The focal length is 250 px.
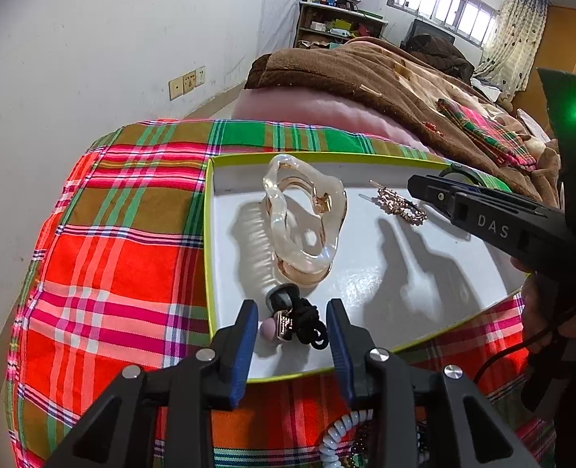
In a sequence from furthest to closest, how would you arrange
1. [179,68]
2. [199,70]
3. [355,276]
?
[199,70] → [179,68] → [355,276]

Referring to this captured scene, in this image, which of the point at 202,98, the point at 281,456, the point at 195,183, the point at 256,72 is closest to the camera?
the point at 281,456

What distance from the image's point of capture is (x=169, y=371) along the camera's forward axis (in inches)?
2.76

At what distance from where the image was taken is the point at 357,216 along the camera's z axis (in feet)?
0.658

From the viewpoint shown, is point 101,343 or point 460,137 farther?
point 460,137

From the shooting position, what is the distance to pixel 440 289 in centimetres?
16.8

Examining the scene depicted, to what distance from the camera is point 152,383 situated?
63mm

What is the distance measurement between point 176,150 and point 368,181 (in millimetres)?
186

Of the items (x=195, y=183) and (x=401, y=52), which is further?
(x=401, y=52)

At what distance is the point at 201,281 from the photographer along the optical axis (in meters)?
0.151

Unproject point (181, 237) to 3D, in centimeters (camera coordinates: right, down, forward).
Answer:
(-7.5, 0.2, 16.6)

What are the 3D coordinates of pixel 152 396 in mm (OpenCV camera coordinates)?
(-43, 51, 59)

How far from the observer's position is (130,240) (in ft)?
0.510

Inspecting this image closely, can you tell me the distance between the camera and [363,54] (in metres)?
0.558

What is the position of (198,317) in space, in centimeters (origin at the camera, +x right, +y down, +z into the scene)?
(-5.2, 4.9, 13.6)

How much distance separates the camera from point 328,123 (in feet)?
1.269

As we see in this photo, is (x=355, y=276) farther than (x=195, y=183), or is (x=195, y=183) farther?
(x=195, y=183)

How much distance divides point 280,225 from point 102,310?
0.403 ft

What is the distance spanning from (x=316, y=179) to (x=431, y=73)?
106.7cm

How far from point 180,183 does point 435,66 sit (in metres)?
2.272

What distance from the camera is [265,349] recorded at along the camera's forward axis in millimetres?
130

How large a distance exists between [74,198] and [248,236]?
172mm
